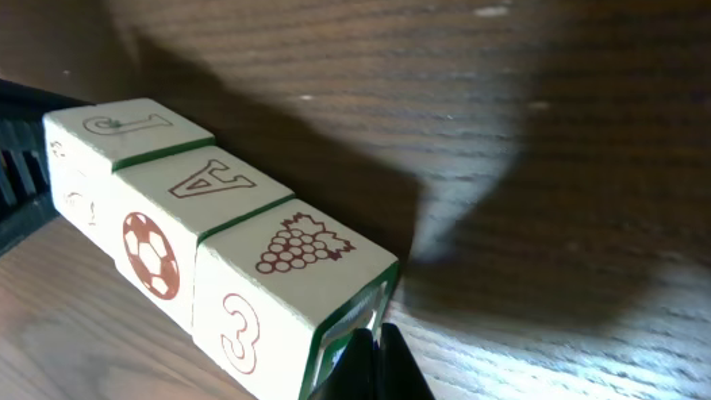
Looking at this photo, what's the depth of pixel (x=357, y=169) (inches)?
3.9
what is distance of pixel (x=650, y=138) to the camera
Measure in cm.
6.7
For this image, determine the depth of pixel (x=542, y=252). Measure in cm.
8.2
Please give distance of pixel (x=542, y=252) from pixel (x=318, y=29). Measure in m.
0.064
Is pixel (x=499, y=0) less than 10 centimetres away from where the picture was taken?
yes
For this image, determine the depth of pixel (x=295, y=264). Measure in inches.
3.4
